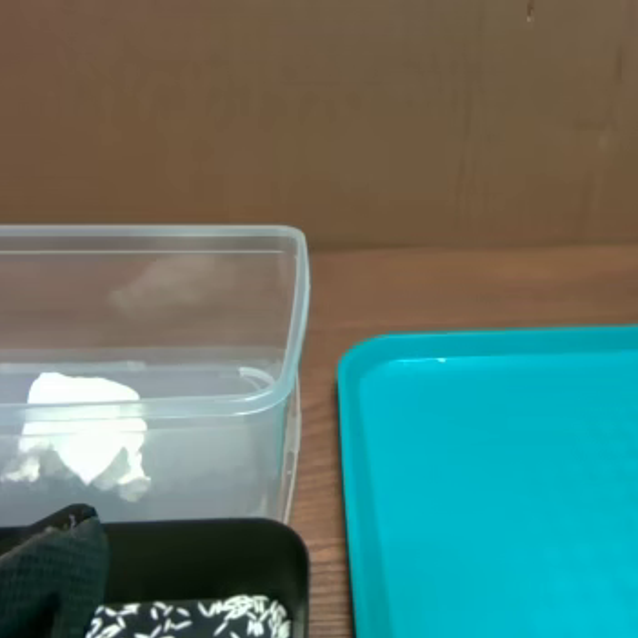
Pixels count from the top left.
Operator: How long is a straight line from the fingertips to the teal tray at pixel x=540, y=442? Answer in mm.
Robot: 286
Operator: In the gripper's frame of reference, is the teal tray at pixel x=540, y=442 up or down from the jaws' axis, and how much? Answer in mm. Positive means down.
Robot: 151
